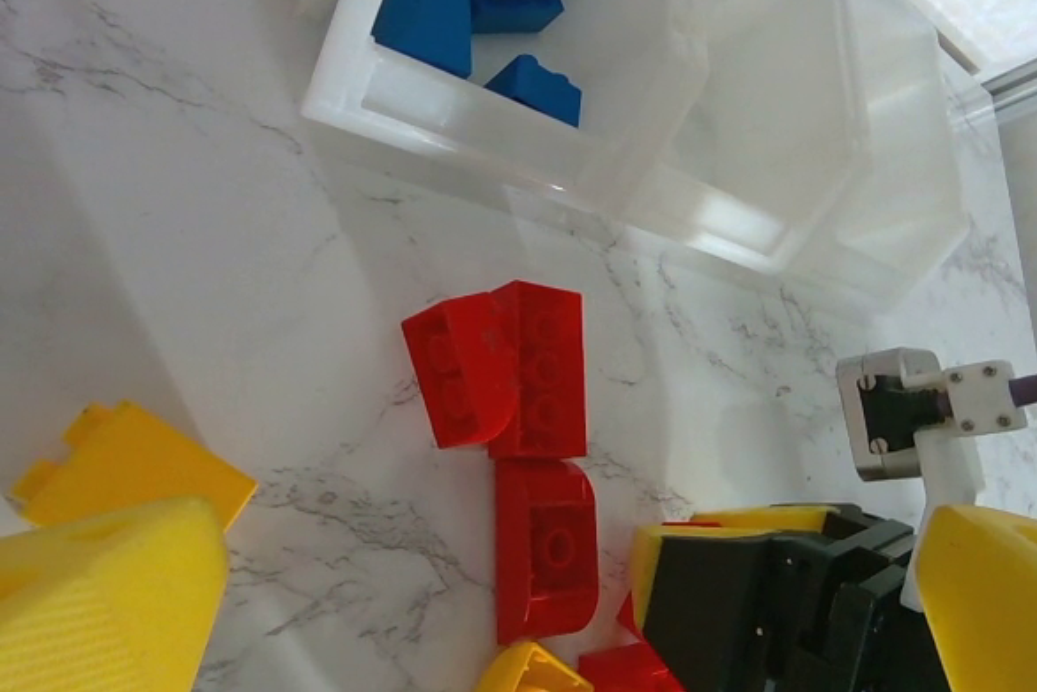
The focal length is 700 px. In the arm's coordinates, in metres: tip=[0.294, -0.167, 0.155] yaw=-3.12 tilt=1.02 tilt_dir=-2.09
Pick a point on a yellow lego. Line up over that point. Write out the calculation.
Yellow lego: at (128, 461)
Going straight down, the gripper lands at: (254, 534)
Error right in the image ≈ -0.040 m
Error up in the image ≈ 0.016 m
Image right, in the arm's axes = (cos(yaw), sin(yaw)) = (cos(-3.12), sin(-3.12)) = (-1.000, -0.022)
Image up, in the arm's axes = (-sin(yaw), cos(yaw)) = (0.022, -1.000)
Move = error right × image right + error up × image up = -0.040 × (-1.000, -0.022) + 0.016 × (0.022, -1.000) = (0.040, -0.015) m
New position = tip + move = (0.294, -0.167) + (0.040, -0.015) = (0.334, -0.182) m
Distance to move = √(0.040² + (-0.015)²) = 0.043 m
Lined up before moving (within 0.02 m)? 0.043 ≥ 0.02, so no
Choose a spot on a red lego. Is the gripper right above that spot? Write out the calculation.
Red lego: at (549, 588)
Going straight down, the gripper lands at: (254, 534)
Error right in the image ≈ 0.094 m
Error up in the image ≈ -0.016 m
Image right, in the arm's axes = (cos(yaw), sin(yaw)) = (cos(-3.12), sin(-3.12)) = (-1.000, -0.022)
Image up, in the arm's axes = (-sin(yaw), cos(yaw)) = (0.022, -1.000)
Move = error right × image right + error up × image up = 0.094 × (-1.000, -0.022) + (-0.016) × (0.022, -1.000) = (-0.094, 0.014) m
New position = tip + move = (0.294, -0.167) + (-0.094, 0.014) = (0.200, -0.153) m
Distance to move = √((-0.094)² + 0.014²) = 0.095 m
Lined up (within 0.02 m)? 0.095 ≥ 0.02, so no
